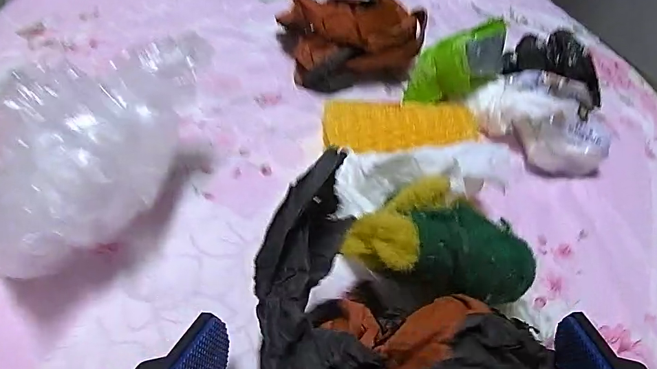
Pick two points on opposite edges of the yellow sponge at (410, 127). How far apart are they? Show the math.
Actual size ≈ 7.8 cm
Edge pixels: (323, 125), (478, 130)
Size in the image = √((478 - 323)² + (130 - 125)²) = 155 px
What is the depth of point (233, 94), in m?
0.23
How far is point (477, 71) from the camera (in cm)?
21.6
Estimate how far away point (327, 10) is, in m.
0.23
